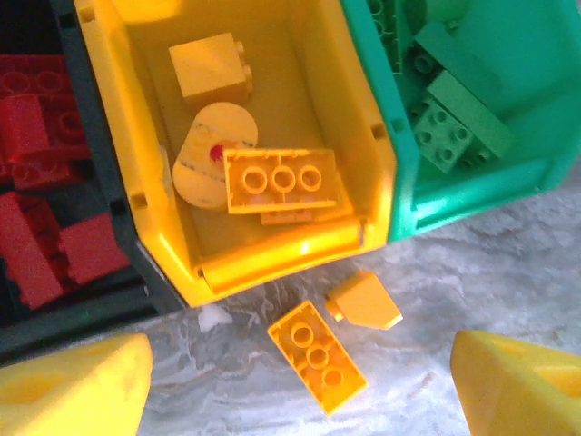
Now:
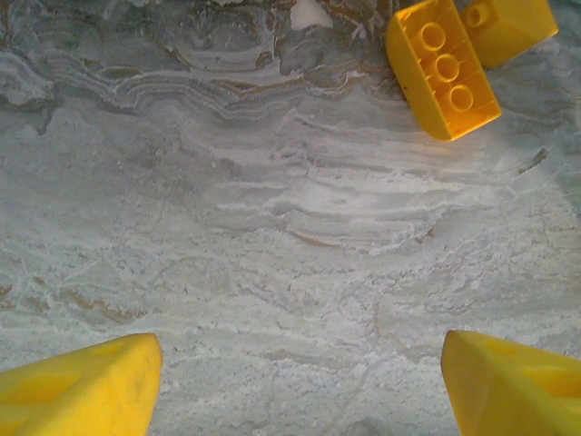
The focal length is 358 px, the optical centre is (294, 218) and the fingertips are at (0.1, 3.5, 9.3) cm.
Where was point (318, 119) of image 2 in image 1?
[231, 396]
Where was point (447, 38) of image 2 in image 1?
[314, 334]
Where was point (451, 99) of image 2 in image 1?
[325, 381]
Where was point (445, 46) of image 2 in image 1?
[314, 341]
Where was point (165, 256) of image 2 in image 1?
out of view
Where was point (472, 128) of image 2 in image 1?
[347, 399]
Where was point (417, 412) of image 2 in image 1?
out of view
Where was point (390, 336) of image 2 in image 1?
out of view
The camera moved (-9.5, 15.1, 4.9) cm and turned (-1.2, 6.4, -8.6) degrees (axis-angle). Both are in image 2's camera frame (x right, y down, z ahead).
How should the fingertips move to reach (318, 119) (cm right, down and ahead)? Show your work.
In image 1: (231, 396)
Lens distortion: small
Corrected for the turn = (231, 396) rotated by (1.2, -6.4, 8.6) degrees = (164, 377)
Disparity in y = 377 − 119 = 258 px
Pixels from centre = 377 − 218 = 159 px
Depth = (focal length × move down − pixels from centre × move ahead) ÷ disparity = (358 × 15.1 − 159 × 4.9) ÷ 258 = (5405.8 − 779.1) ÷ 258 = 4626.7 ÷ 258 = 17.9 cm
Right of the camera = (x − centre x) × depth ÷ focal length = (318 − 294) × 17.9 ÷ 358 = 1.2 cm
Down from the camera = (y − centre y) × depth ÷ focal length = (119 − 218) × 17.9 ÷ 358 = -5.0 cm
Offset = (right, down, depth) − fingertips = (1.2, -5.0, 17.9) − (0.1, 3.5, 9.3) = (1.1, -8.5, 8.6) cm
Between the fingers? no
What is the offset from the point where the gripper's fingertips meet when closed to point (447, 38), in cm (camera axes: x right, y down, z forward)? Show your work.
In image 1: (314, 334)
Lens distortion: small
Corrected for the turn = (314, 334) rotated by (1.2, -6.4, 8.6) degrees = (257, 325)
Disparity in y = 325 − 38 = 287 px
Pixels from centre = 325 − 218 = 107 px
Depth = (focal length × move down − pixels from centre × move ahead) ÷ disparity = (358 × 15.1 − 107 × 4.9) ÷ 287 = (5405.8 − 524.3) ÷ 287 = 4881.5 ÷ 287 = 17.0 cm
Right of the camera ≈ 7.3 cm
Down from the camera ≈ -8.7 cm
Offset = (right, down, depth) − fingertips = (7.3, -8.7, 17.0) − (0.1, 3.5, 9.3) = (7.2, -12.2, 7.7) cm
Between the fingers? no
